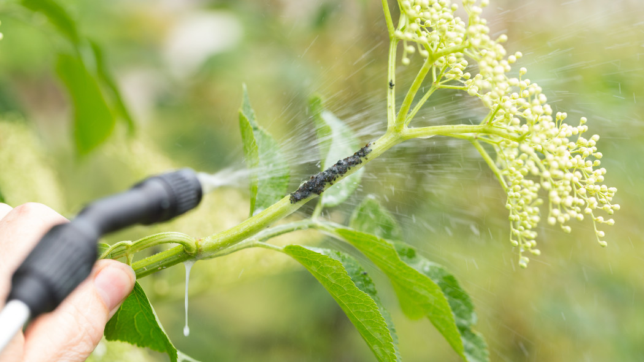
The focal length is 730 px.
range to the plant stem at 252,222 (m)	0.257
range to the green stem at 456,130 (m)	0.267
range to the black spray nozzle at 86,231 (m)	0.237
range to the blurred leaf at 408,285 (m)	0.288
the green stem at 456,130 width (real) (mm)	3
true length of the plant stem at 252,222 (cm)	10.6
